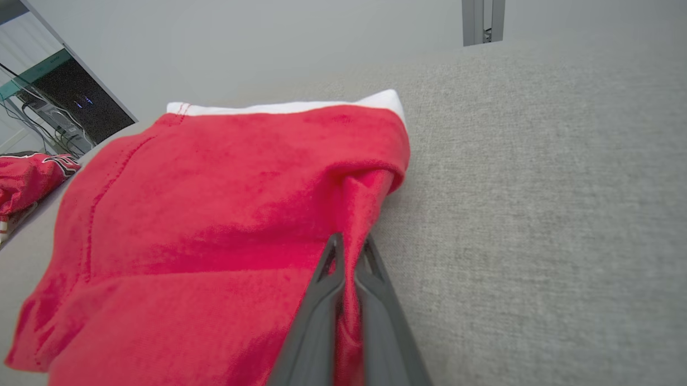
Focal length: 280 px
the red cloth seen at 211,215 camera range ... 10.8 centimeters
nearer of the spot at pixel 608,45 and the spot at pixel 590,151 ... the spot at pixel 590,151
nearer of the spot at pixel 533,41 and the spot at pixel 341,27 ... the spot at pixel 533,41
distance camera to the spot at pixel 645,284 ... 7.9 centimeters
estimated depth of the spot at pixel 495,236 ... 10.5 centimeters
